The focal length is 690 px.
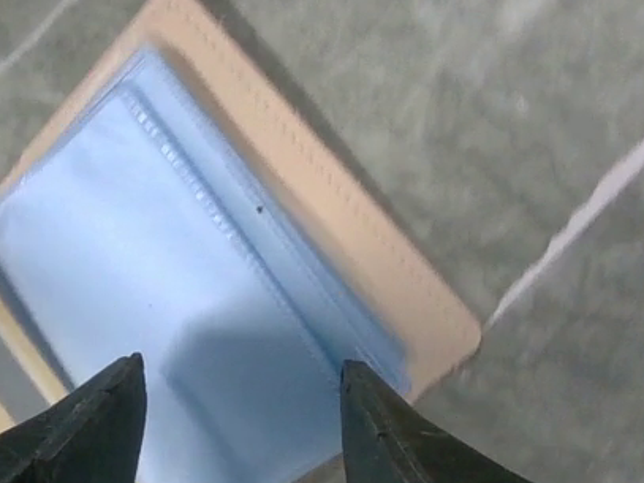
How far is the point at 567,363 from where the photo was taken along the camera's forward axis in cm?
14.7

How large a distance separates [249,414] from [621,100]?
10.4 centimetres

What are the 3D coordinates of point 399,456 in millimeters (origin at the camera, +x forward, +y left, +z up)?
(90, -10, -28)

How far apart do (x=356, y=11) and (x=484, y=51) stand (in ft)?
0.094

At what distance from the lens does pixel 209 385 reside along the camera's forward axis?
0.525 ft

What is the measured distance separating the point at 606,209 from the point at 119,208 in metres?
0.106

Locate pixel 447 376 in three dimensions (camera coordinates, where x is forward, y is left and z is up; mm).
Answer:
(153, -27, -30)

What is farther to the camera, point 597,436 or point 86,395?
point 597,436

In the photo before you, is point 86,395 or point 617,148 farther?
point 617,148

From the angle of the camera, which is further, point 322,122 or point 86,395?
point 322,122

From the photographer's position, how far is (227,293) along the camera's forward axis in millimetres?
157

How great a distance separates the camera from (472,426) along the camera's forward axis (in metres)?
0.152

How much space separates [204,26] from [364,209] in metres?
0.053

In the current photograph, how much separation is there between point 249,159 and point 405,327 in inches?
2.02

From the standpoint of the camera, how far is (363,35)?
0.501 feet

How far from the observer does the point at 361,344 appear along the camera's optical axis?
15.5cm

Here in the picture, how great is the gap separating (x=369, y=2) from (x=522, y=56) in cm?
3.4

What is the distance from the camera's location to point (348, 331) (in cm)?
15.5

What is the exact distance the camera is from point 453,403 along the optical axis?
153 mm

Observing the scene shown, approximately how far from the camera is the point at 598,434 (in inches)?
5.77

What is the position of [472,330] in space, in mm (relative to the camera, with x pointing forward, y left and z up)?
(151, -32, -19)
